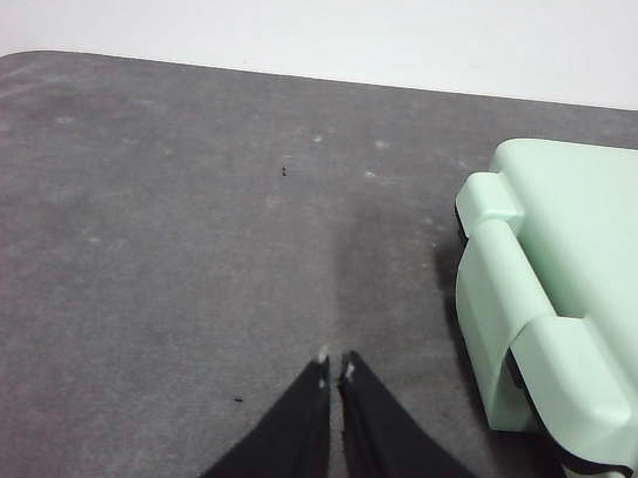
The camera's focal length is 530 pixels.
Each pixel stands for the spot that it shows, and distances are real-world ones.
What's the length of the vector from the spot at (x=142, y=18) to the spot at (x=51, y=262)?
roughly 42.7 centimeters

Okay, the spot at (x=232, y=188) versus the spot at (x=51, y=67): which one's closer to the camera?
the spot at (x=232, y=188)

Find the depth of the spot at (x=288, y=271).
roughly 33.9 centimeters

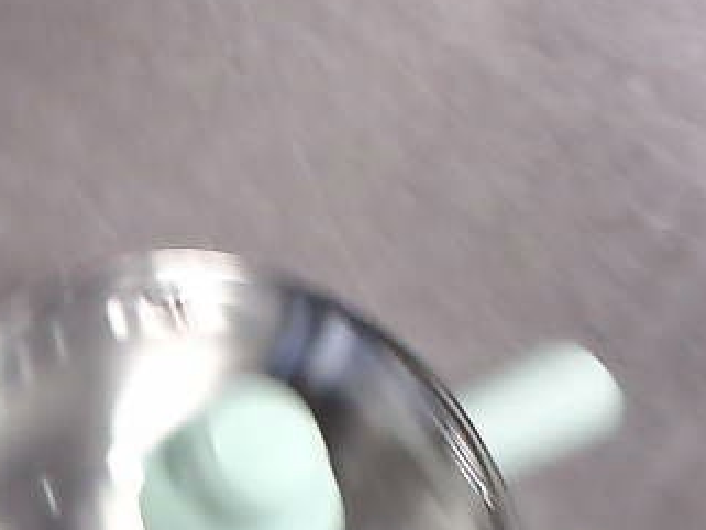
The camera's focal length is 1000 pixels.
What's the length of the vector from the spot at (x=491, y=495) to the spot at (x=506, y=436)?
roughly 5.6 centimeters

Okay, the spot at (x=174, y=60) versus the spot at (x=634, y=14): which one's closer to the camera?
the spot at (x=174, y=60)

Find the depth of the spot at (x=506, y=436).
roughly 32.7 centimeters

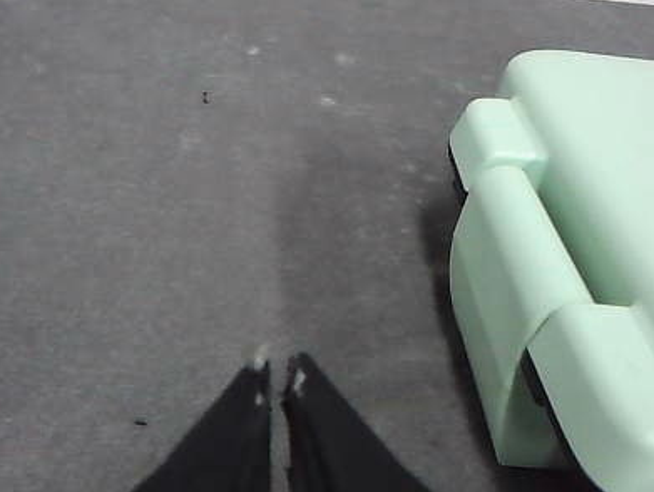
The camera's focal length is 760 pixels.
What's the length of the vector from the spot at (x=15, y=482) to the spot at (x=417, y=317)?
roughly 16.2 centimeters

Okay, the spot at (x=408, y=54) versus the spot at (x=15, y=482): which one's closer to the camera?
the spot at (x=15, y=482)

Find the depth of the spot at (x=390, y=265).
roughly 34.1 centimeters

